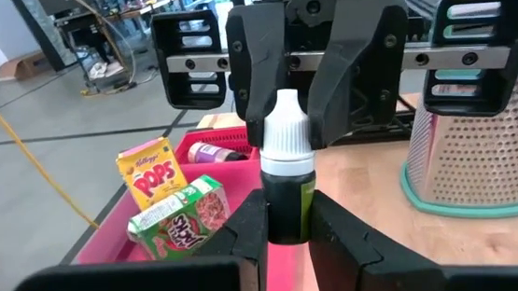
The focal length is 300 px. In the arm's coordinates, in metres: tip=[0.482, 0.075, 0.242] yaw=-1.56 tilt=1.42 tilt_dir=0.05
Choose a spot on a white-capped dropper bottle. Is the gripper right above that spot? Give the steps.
White-capped dropper bottle: at (286, 152)
Spot straight below the gripper: (288, 200)
Gap right in the image ≈ 0.003 m
Gap up in the image ≈ -0.009 m (measured parallel to the ground, though from here the point appears above the landing spot)
Image right, in the arm's axes = (cos(yaw), sin(yaw)) = (cos(-1.56), sin(-1.56)) = (0.011, -1.000)
Image up, in the arm's axes = (-sin(yaw), cos(yaw)) = (1.000, 0.011)
Move = gap right * image right + gap up * image up = 0.003 * (0.011, -1.000) + (-0.009) * (1.000, 0.011) = (-0.009, -0.003) m
New position = tip + move = (0.482, 0.075) + (-0.009, -0.003) = (0.473, 0.072) m
Distance to move = sqrt((-0.009)^2 + (-0.003)^2) = 0.009 m
Lined up (within 0.02 m)? 0.009 < 0.02, so yes
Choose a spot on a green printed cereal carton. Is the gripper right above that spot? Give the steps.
Green printed cereal carton: at (179, 222)
Spot straight below the gripper: (288, 200)
Gap right in the image ≈ -0.151 m
Gap up in the image ≈ 0.198 m (measured parallel to the ground, though from here the point appears below the landing spot)
Image right, in the arm's axes = (cos(yaw), sin(yaw)) = (cos(-1.56), sin(-1.56)) = (0.011, -1.000)
Image up, in the arm's axes = (-sin(yaw), cos(yaw)) = (1.000, 0.011)
Move = gap right * image right + gap up * image up = -0.151 * (0.011, -1.000) + 0.198 * (1.000, 0.011) = (0.196, 0.153) m
New position = tip + move = (0.482, 0.075) + (0.196, 0.153) = (0.678, 0.228) m
Distance to move = sqrt(0.196^2 + 0.153^2) = 0.249 m
Lined up (within 0.02 m)? 0.249 >= 0.02, so no
